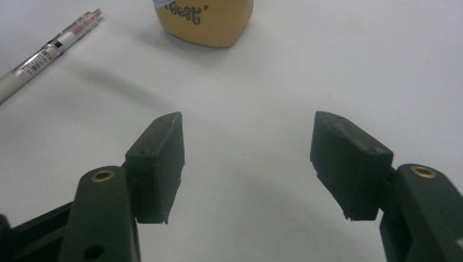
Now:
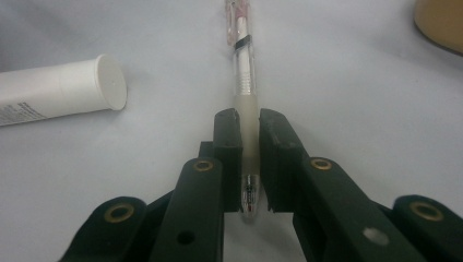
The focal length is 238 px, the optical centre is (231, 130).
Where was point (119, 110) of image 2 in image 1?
out of view
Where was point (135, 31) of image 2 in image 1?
out of view
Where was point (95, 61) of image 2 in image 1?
out of view
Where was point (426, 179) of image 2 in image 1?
[126, 107]
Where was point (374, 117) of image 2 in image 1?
[114, 77]
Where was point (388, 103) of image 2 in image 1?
[126, 69]
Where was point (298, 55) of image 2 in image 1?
[85, 46]
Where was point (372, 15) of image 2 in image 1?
[145, 20]
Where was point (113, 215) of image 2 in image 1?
on the gripper
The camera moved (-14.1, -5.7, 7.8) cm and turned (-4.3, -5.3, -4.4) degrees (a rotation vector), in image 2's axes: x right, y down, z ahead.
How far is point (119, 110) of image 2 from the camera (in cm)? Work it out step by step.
Same point in image 1: out of view, so can't triangulate
Depth by eye: about 12.3 cm
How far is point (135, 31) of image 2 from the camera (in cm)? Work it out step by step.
Same point in image 1: out of view, so can't triangulate
Depth by eye: about 15.1 cm
